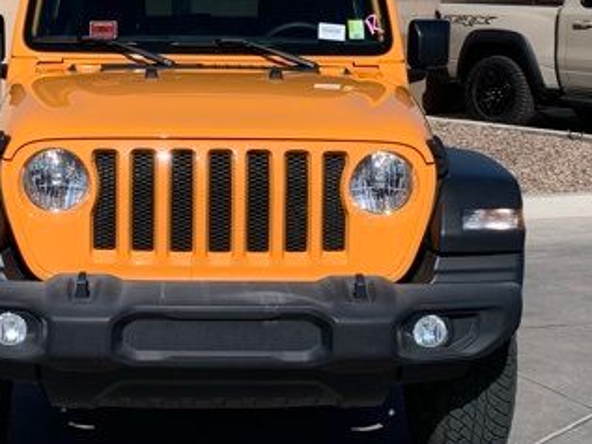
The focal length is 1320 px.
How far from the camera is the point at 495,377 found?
4.53m

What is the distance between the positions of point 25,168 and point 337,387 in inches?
46.2

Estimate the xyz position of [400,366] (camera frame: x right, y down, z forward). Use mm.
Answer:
(314, 435, 4016)

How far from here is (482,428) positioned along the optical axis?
4.57 metres

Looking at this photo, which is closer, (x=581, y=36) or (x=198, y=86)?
(x=198, y=86)

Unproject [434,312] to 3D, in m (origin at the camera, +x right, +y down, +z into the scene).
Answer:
(0.41, 0.27, 4.01)

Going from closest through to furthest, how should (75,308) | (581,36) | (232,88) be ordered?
1. (75,308)
2. (232,88)
3. (581,36)

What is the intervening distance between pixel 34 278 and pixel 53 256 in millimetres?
90

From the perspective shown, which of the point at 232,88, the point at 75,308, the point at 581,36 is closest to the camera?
the point at 75,308

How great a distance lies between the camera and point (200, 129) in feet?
13.2

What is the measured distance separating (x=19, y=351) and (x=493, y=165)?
1767 millimetres

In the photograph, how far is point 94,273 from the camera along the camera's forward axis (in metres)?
4.01

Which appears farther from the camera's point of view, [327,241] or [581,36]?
[581,36]

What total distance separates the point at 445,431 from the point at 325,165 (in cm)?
111

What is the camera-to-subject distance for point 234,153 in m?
4.03

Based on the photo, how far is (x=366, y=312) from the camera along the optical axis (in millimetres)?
3923

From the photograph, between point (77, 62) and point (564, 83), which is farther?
point (564, 83)

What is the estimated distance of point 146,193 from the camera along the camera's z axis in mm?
4033

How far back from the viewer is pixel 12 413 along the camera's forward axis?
211 inches

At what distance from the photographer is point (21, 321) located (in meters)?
3.92

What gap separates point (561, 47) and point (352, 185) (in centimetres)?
1045

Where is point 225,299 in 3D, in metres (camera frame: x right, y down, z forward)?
(-0.21, 0.23, 3.90)

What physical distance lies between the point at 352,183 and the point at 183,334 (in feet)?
2.35
